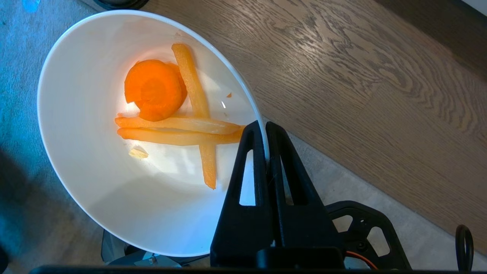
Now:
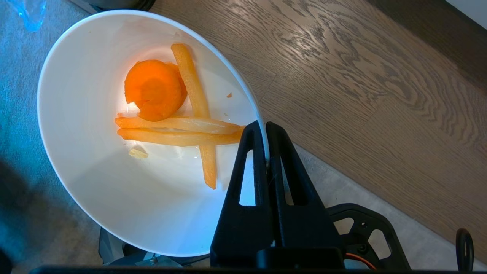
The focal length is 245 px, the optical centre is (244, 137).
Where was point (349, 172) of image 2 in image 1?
[346, 162]
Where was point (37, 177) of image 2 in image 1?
[36, 168]
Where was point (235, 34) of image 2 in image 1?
[229, 24]
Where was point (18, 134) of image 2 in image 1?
[19, 126]
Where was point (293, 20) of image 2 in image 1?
[286, 9]
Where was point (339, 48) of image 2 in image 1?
[331, 36]
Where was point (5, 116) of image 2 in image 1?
[8, 108]
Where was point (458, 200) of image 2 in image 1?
[460, 192]
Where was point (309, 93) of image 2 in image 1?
[303, 81]
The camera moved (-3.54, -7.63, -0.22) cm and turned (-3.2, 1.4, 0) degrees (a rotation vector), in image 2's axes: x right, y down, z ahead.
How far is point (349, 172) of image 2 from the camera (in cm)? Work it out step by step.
In image 1: (346, 162)
Lens distortion: small
Corrected for the turn = (346, 162) rotated by (3.2, -1.4, 0) degrees = (339, 148)
Disparity in y = 148 - 172 = -24 px
Pixels from centre = 148 - 137 = 11 px
Depth = (focal length · move down - pixels from centre · move ahead) / disparity = (245 · (-7.63) - 11 · (-0.22)) / (-24) = (-1869.35 - (-2.42)) / (-24) = -1866.93 / (-24) = 77.8 cm
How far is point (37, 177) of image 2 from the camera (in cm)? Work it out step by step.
In image 1: (36, 168)
Lens distortion: small
Corrected for the turn = (36, 168) rotated by (3.2, -1.4, 0) degrees = (27, 155)
Disparity in y = 155 - 177 = -22 px
Pixels from centre = 155 - 137 = 18 px
Depth = (focal length · move down - pixels from centre · move ahead) / disparity = (245 · (-7.63) - 18 · (-0.22)) / (-22) = (-1869.35 - (-3.96)) / (-22) = -1865.39 / (-22) = 84.8 cm
